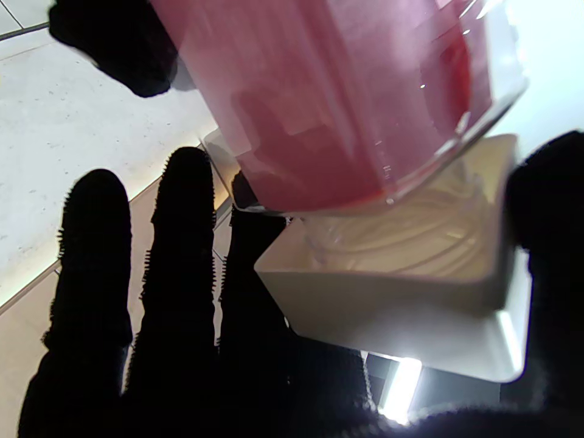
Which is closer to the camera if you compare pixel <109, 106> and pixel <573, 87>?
pixel <109, 106>
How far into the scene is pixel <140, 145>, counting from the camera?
0.606 metres
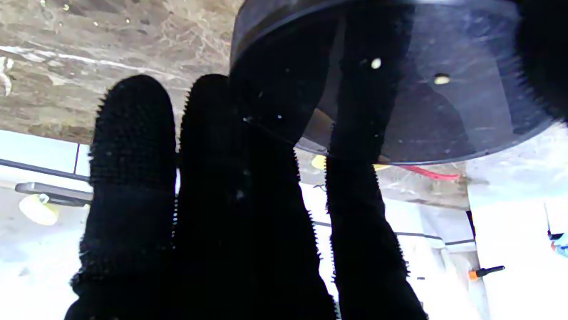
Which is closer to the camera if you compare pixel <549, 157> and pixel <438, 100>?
pixel <438, 100>
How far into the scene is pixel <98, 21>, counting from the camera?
0.258 metres
